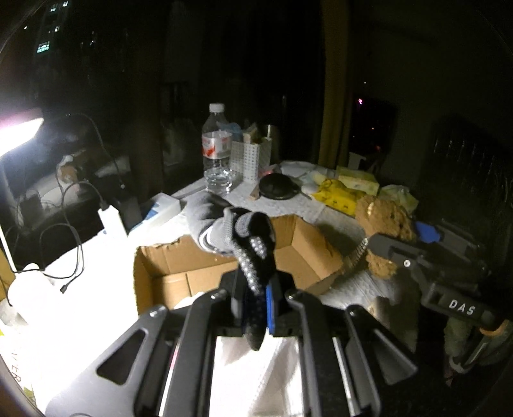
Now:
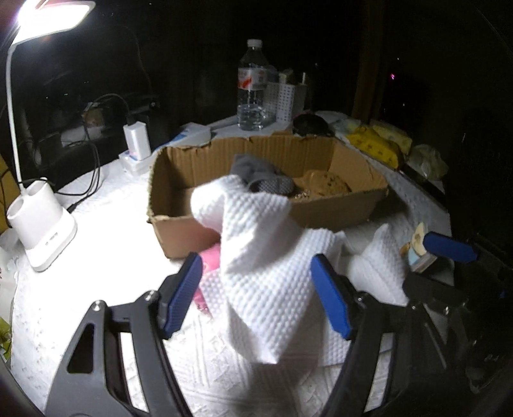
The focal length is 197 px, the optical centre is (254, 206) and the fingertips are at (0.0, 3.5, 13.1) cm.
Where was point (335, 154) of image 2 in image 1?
[296, 233]
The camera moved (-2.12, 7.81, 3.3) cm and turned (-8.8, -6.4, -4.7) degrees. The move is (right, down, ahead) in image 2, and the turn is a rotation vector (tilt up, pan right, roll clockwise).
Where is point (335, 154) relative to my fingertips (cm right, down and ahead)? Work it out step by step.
Same point in image 1: (296, 233)
Lens distortion: too large to triangulate
Estimated depth: about 28.9 cm
Right of the camera: about 13.0 cm
Down from the camera: about -8.3 cm
Offset = (right, down, depth) - fingertips = (13.0, -8.3, 28.9) - (0.0, 3.5, 13.1) = (13.0, -11.8, 15.8) cm
Is that point where the fingertips would close? no
